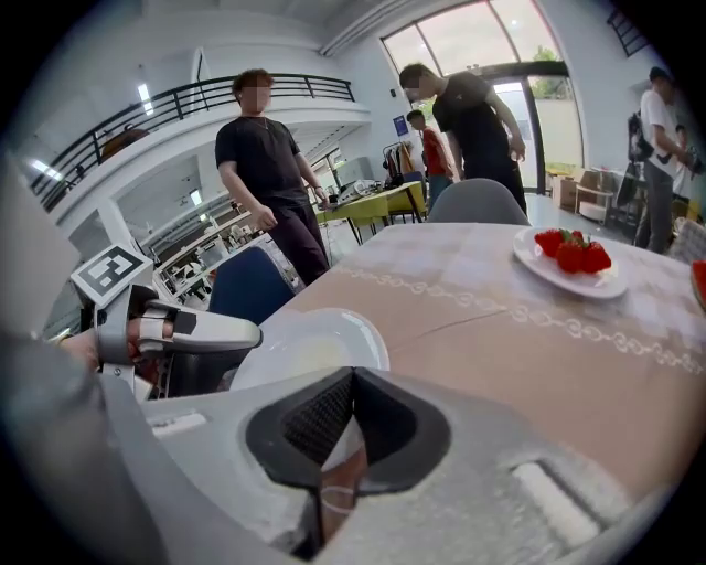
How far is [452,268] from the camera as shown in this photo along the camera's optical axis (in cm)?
17.9

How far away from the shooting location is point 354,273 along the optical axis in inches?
9.79

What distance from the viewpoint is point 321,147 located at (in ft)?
12.765

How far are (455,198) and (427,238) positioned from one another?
389 millimetres

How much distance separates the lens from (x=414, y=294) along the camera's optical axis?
16.8 cm

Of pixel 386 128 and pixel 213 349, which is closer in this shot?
pixel 213 349

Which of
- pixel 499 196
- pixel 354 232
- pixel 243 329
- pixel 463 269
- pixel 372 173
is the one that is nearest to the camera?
pixel 243 329

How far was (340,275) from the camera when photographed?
258 mm

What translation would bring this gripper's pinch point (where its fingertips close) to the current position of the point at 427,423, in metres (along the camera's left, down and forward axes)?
(-0.035, 0.000, -0.058)

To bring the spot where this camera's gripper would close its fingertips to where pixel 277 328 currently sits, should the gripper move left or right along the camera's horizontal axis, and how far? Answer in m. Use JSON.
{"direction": "left", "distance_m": 0.092}

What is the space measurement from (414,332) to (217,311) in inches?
32.34

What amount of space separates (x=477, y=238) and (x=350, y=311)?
21.2 centimetres

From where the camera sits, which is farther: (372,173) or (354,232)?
(372,173)

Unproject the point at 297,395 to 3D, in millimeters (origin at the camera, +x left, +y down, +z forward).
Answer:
(27, 54, 67)

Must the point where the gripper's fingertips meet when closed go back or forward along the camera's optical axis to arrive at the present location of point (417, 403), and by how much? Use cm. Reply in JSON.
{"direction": "back", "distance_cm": 4.5}

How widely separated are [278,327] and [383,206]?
116.5 cm

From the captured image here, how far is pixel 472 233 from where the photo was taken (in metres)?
0.228

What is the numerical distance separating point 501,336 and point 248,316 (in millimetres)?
765

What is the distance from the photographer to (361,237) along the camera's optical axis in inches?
96.00

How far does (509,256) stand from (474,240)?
6.3cm

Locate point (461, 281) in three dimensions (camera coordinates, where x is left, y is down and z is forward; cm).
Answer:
(-11.2, 0.0, 15.7)

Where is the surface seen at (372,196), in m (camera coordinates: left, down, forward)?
(-0.141, -0.662, 1.213)

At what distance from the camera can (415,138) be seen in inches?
108.30

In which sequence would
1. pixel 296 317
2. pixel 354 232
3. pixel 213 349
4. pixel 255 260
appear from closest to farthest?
pixel 213 349 → pixel 296 317 → pixel 255 260 → pixel 354 232

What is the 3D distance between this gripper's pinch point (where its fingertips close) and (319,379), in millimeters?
24

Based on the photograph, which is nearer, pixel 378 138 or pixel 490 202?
pixel 490 202

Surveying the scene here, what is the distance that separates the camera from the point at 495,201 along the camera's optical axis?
0.402 metres
